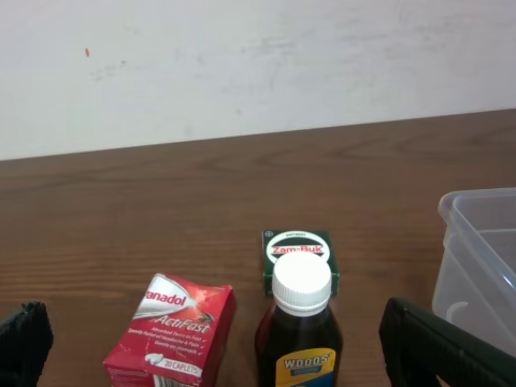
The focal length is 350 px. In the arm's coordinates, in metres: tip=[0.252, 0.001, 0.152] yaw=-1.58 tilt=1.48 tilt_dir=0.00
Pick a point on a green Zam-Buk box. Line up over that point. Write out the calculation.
Green Zam-Buk box: at (282, 242)
Spot straight below the gripper: below the image
Offset right in the image ~ 0.058 m
Offset up in the image ~ 0.193 m
Image right, in the arm's axes = (cos(yaw), sin(yaw)) = (cos(-1.58), sin(-1.58)) = (-0.009, -1.000)
Image up, in the arm's axes = (-sin(yaw), cos(yaw)) = (1.000, -0.009)
Move = offset right * image right + offset up * image up = 0.058 * (-0.009, -1.000) + 0.193 * (1.000, -0.009) = (0.192, -0.060) m
Target = tip + move = (0.252, 0.001) + (0.192, -0.060) = (0.444, -0.059) m
Length of the move = sqrt(0.192**2 + (-0.060)**2) = 0.201 m
Lined up before the move (within 0.02 m)? 0.201 >= 0.02, so no
